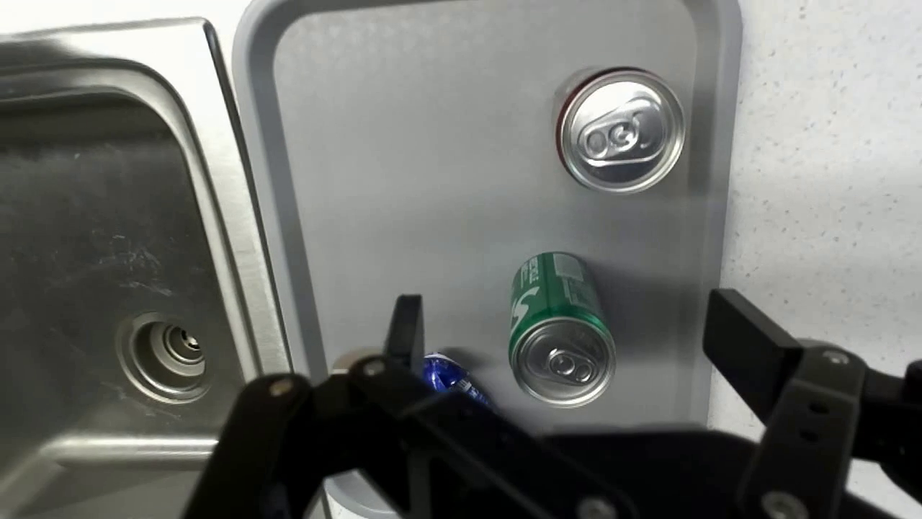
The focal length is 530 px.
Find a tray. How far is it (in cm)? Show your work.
Location: (418, 192)
Opposite edges: (262, 216), (724, 216)
Span in pixels = 724 - 262 = 462 px
Physical span ~ 30.4 cm
Depth = focal length * physical span / span in pixels = 530 * 30.4 / 462 = 34.9 cm
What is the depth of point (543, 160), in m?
0.343
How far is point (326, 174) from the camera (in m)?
0.363
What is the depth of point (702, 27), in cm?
30.4
